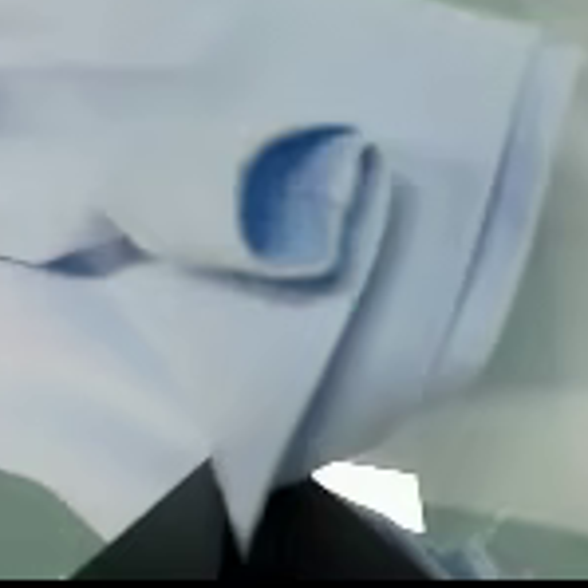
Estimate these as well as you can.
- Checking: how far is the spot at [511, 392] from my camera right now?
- approx. 211 millimetres
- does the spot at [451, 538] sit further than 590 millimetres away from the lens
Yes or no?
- no
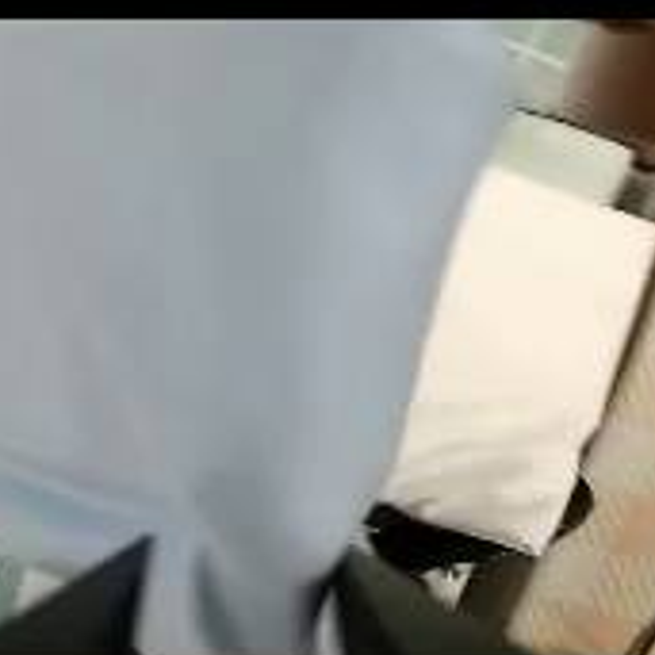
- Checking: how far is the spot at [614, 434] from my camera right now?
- approx. 495 millimetres
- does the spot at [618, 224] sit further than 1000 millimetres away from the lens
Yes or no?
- no
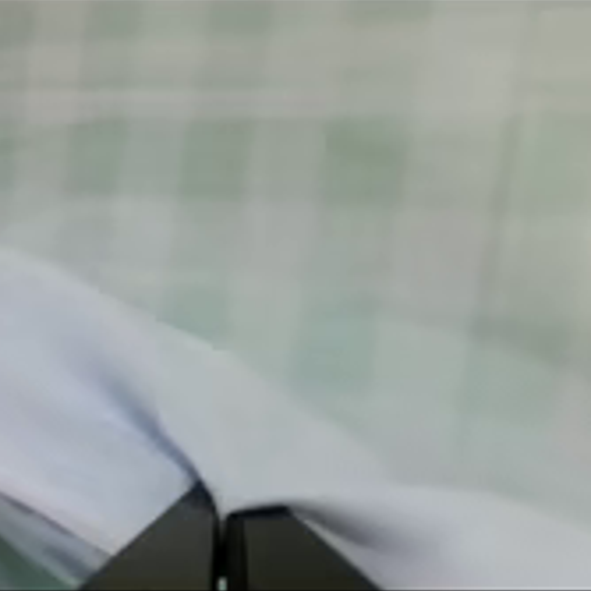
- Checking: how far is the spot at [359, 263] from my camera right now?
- approx. 371 millimetres
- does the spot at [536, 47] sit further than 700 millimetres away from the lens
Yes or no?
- no
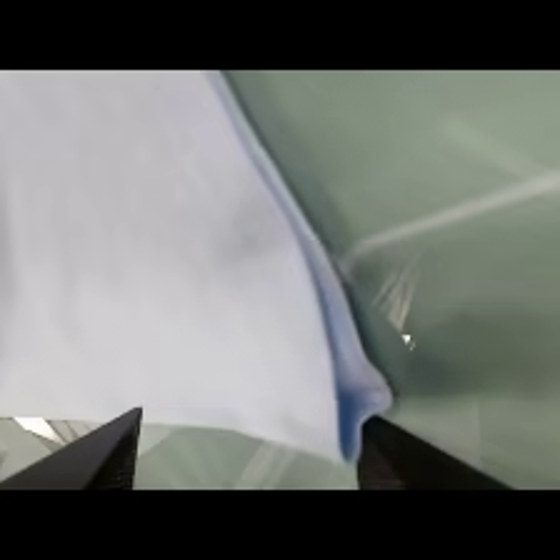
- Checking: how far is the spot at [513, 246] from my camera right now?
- approx. 124 millimetres
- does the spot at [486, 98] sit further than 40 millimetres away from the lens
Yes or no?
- yes
